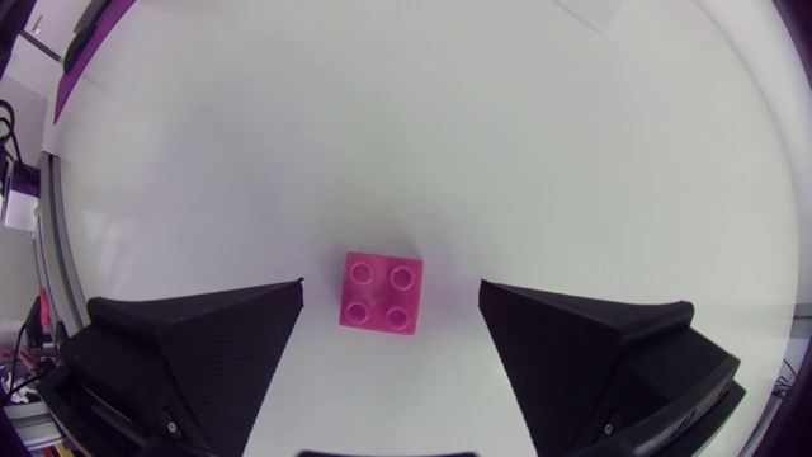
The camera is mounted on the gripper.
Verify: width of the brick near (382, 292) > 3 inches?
No
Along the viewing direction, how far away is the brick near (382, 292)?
Depth: 11.3 centimeters.
